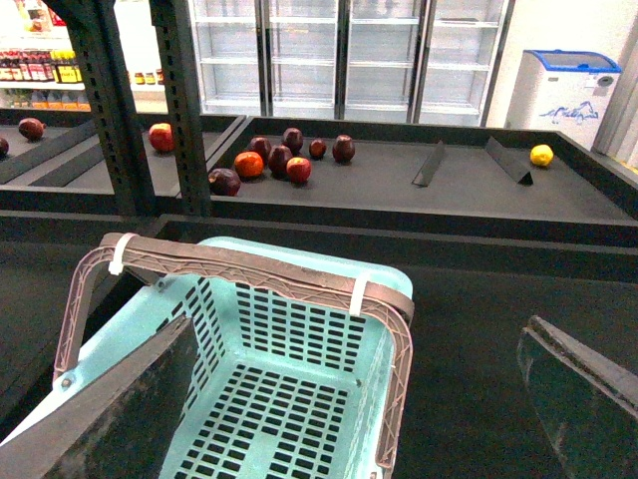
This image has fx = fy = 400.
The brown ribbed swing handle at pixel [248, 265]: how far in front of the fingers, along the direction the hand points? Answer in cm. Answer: Close to 18.1 cm.
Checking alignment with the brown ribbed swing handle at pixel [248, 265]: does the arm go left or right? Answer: Easy: left.
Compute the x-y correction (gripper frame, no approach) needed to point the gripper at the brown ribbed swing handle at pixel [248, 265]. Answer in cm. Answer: Move 6.3 cm left and 9.9 cm down.
